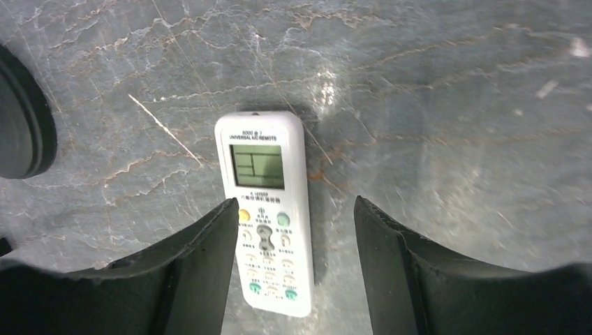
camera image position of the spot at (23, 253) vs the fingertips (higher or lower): lower
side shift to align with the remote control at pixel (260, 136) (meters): 0.019 left
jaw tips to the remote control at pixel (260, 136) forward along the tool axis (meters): 0.032
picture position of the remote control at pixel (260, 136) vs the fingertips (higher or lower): higher
